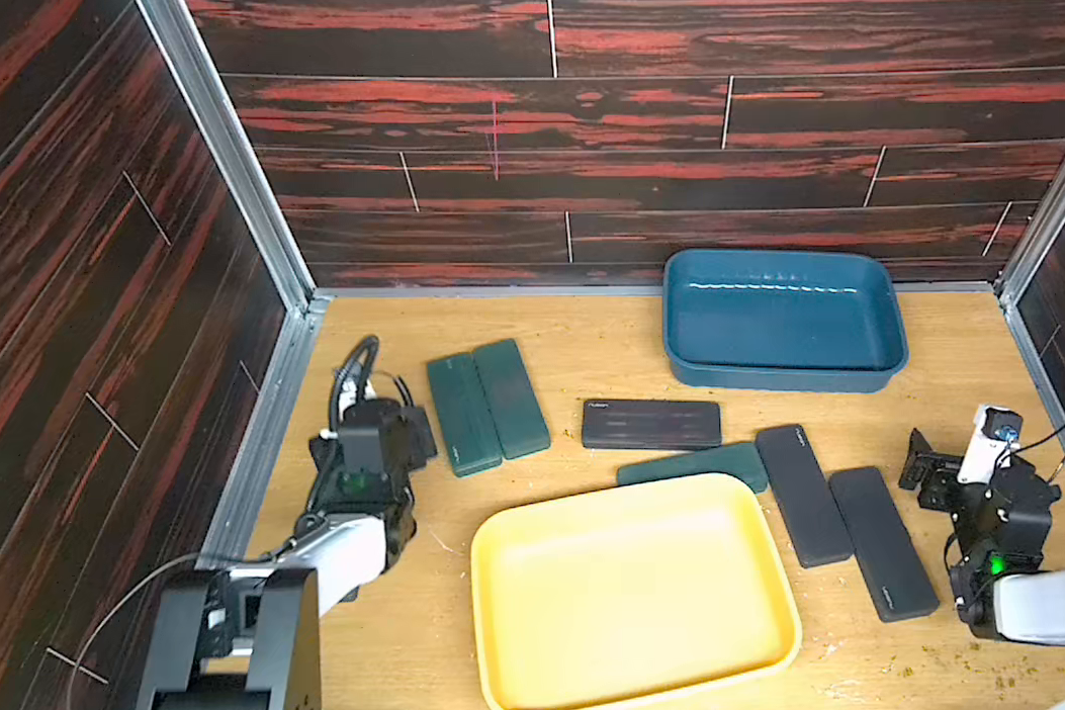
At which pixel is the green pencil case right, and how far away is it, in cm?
(520, 430), 104.9 cm
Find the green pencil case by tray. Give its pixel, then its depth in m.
(743, 458), 1.029 m
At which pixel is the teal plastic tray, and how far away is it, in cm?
(799, 323), 116.6 cm
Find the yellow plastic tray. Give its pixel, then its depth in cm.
(623, 597), 88.7 cm
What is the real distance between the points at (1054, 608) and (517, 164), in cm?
82.9
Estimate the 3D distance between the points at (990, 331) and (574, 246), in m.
0.673
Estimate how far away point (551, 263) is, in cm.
121.6
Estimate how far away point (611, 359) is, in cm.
114.7
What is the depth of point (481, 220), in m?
1.141
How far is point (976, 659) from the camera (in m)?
0.863
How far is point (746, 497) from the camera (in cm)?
91.6
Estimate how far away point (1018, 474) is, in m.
0.738
